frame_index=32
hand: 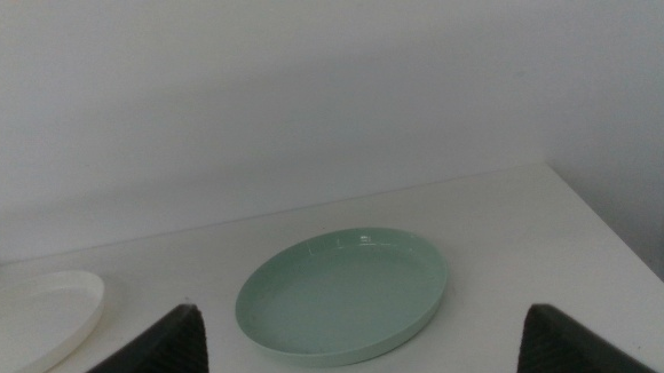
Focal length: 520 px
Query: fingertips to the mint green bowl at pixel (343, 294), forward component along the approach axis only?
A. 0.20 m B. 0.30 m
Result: B
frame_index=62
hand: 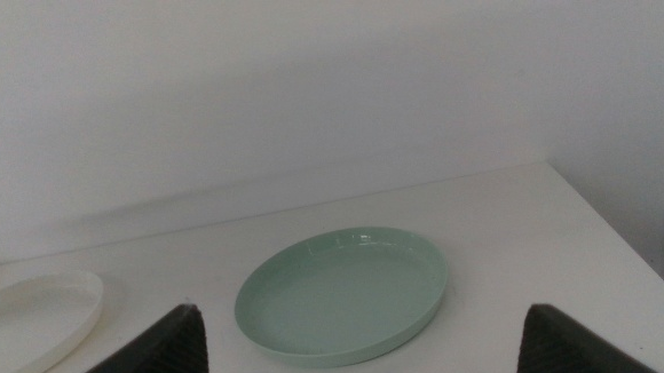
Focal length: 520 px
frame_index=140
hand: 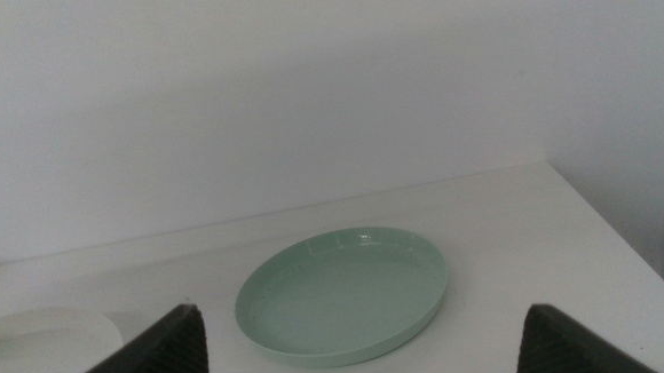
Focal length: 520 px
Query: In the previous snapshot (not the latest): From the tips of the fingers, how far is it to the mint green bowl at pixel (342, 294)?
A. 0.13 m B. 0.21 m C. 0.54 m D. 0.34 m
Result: D
